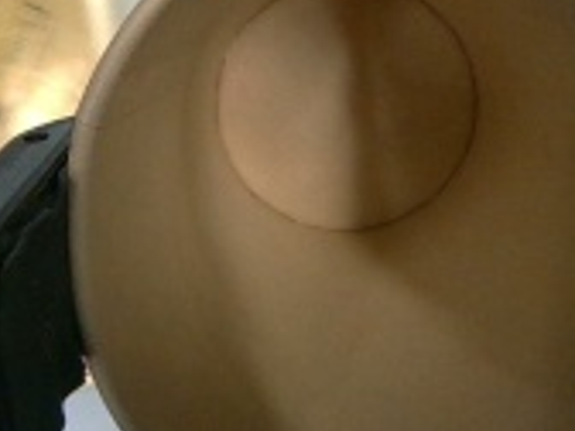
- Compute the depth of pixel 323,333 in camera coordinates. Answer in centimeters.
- I'd say 11.2 cm.
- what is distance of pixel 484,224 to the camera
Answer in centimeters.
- Around 12.2 cm.
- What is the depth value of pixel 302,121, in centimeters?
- 14.6 cm.
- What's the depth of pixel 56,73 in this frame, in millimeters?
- Looks like 363 mm.
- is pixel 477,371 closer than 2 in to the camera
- No.
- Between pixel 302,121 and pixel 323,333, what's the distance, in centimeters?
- approx 5.0 cm
